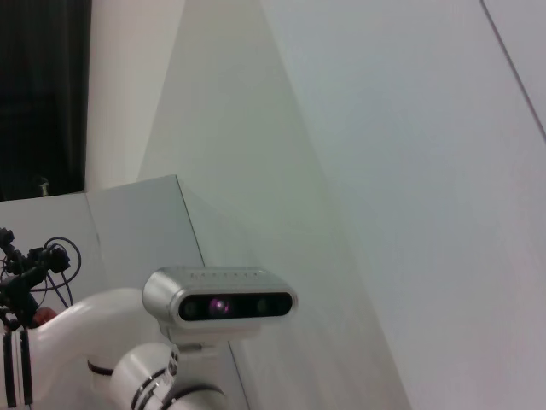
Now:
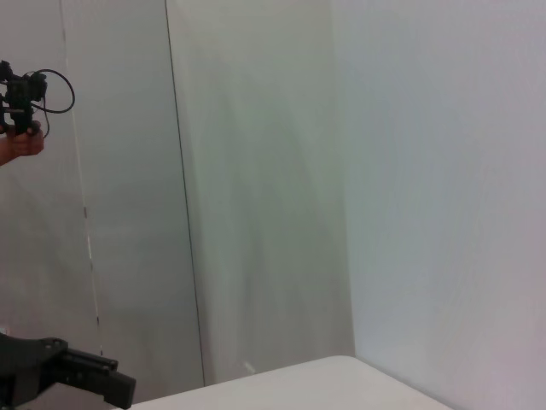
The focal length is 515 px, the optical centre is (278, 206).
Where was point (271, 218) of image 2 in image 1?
[322, 356]
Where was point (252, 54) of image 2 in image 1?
[268, 212]
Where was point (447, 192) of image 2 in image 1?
[466, 297]
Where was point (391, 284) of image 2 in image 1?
[448, 392]
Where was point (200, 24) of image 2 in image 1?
[217, 197]
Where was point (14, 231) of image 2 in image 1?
out of view
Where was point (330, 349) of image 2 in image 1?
out of view
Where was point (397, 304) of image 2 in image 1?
out of view
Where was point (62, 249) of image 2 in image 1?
out of view
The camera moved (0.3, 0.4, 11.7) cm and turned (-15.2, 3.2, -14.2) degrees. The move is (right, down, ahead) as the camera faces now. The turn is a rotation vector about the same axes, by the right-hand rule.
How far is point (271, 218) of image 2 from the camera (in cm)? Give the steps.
Match in image 1: (322, 356)
Lens distortion: small
Corrected for the turn = (322, 356) rotated by (15.2, -3.2, 14.2) degrees = (272, 219)
Parallax in x = 272 - 271 = 1 px, too small to triangulate
Estimated depth ≈ 138.7 cm
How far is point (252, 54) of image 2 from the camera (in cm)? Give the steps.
Match in image 1: (268, 212)
Lens distortion: small
Corrected for the turn = (268, 212) rotated by (15.2, -3.2, 14.2) degrees = (255, 67)
Parallax in y = 67 - 54 = 13 px
Pixels from centre = 67 - 206 = -139 px
Depth = (focal length × move down - pixels from centre × move ahead) / parallax = (515 × 0.4 - (-139) × 11.7) / 13 = (206 - (-1626.3)) / 13 = 1832.3 / 13 = 140.9 cm
